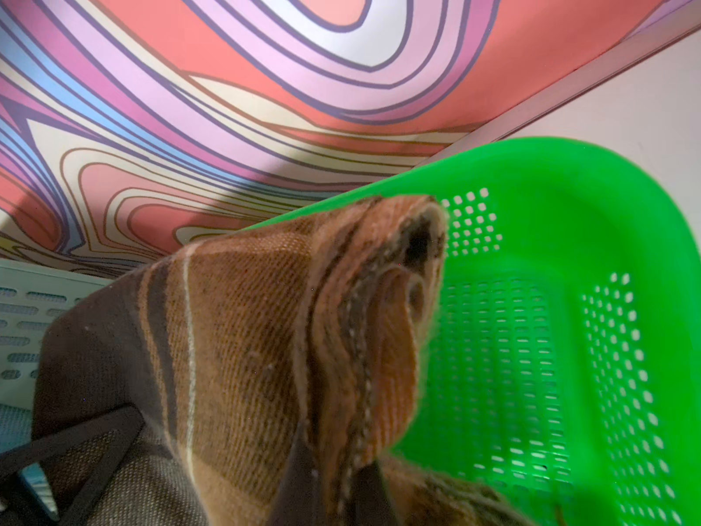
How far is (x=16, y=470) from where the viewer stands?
157mm

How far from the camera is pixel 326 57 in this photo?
0.725 ft

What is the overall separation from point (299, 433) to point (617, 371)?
17.9 cm

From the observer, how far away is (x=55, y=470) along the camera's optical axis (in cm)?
17.2

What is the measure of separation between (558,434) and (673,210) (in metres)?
0.145

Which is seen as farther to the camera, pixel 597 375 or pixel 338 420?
pixel 597 375

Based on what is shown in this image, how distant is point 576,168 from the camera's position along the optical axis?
0.473 ft

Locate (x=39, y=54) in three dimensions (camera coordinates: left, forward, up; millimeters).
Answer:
(209, 190, 131)

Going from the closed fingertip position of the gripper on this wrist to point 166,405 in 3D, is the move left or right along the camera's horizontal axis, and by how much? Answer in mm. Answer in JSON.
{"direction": "left", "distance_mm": 91}

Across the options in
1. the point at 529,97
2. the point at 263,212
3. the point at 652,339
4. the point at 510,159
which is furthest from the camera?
the point at 263,212

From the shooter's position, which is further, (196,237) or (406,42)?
(196,237)

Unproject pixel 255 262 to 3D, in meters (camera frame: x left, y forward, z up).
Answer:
(0.035, 0.107, 0.000)

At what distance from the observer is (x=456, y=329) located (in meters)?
0.242

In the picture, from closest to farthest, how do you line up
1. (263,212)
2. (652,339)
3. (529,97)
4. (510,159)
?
(652,339)
(510,159)
(529,97)
(263,212)

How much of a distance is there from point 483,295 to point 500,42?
0.183 m

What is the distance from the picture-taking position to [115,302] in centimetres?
17.1

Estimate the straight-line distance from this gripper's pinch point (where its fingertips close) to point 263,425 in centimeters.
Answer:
2.8

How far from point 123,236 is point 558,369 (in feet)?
1.507

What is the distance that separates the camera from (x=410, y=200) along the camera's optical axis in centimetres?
8.2

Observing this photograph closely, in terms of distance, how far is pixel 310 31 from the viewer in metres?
0.205

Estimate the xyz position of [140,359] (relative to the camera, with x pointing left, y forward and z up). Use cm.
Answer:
(11.8, 16.1, -5.0)

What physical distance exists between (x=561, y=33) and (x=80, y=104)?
376 mm

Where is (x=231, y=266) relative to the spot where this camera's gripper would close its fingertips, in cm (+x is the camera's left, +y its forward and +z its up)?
(4.4, 1.8, 4.9)

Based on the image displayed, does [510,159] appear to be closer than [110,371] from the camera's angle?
Yes

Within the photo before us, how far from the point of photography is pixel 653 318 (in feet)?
0.423

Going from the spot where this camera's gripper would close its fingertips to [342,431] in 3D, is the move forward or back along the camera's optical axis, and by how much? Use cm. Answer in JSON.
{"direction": "back", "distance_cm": 2.8}

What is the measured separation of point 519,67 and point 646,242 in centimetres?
19.2
